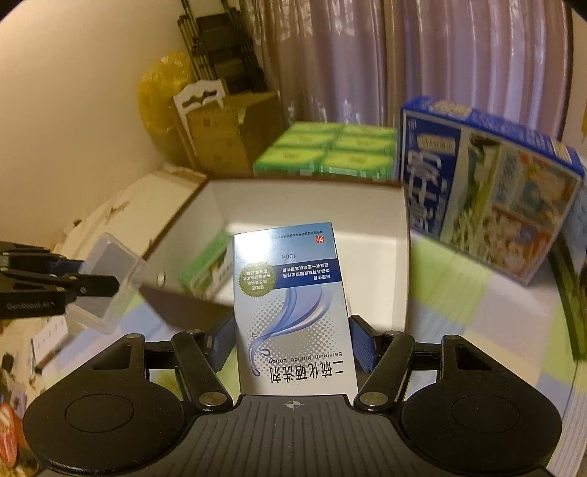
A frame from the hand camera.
Question: Distance, the spot at [235, 180] to the spot at [458, 114] in millimeters?
Answer: 371 mm

Question: More than 300 mm between the camera and the spot at [235, 180]? Return a boolean.
Answer: true

Question: What's the depth to the spot at [59, 198] in millimeters?
Answer: 1128 mm

Question: Of the spot at [394, 87] and the spot at [415, 299], which has the smaller depth?
Answer: the spot at [415, 299]

Question: i need the depth for the spot at [423, 290]
[millimeters]
Answer: 378 mm

Question: From where the camera is, is the spot at [458, 114] the more distant one compared to the spot at [323, 197]? Return a boolean.
Answer: false

Question: What is the Euclidean distance between the spot at [394, 87] and the spot at [59, 198] in millimeters?
Answer: 1889 mm

